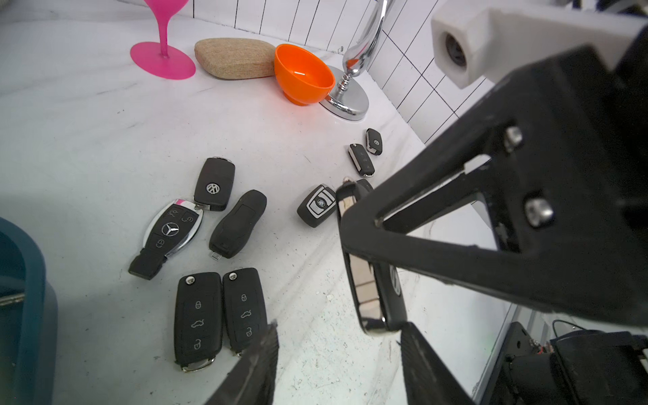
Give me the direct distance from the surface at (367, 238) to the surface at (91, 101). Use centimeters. 34 cm
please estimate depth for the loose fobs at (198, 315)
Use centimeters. 18 cm
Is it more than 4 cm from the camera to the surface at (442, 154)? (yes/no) yes
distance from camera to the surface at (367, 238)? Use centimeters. 9 cm
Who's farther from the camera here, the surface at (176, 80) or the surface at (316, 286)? the surface at (176, 80)
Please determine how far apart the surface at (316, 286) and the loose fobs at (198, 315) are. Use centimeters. 12 cm
